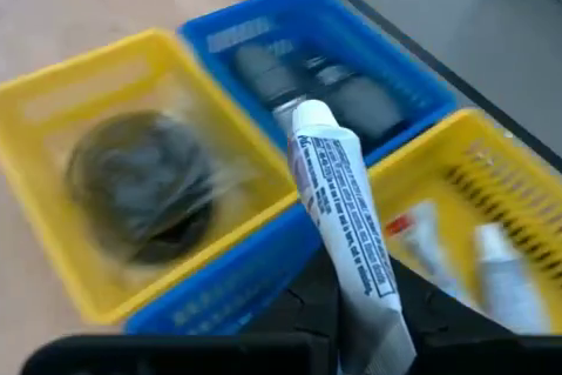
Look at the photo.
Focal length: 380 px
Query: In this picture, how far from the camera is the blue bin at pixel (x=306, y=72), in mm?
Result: 275 mm, roughly.
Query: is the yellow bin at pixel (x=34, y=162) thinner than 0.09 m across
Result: No
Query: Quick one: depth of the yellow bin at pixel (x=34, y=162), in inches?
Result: It's roughly 8.3 in from the lens.
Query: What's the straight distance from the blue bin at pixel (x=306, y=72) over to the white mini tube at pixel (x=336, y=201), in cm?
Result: I get 21.6 cm.
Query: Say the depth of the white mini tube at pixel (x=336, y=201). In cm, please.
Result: Roughly 7.7 cm.
